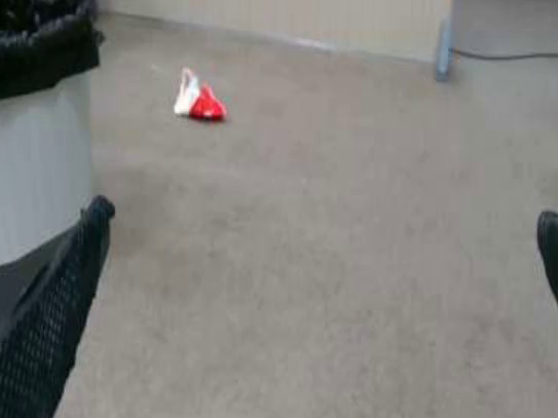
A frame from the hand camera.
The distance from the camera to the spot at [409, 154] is 43.0 inches.
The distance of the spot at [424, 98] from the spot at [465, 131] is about 7.6 inches.
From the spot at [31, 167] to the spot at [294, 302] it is 14.3 inches.
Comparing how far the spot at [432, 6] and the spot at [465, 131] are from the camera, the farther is the spot at [432, 6].
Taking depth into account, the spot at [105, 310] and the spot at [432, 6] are 50.7 inches apart.
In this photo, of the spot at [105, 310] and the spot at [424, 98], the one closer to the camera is the spot at [105, 310].
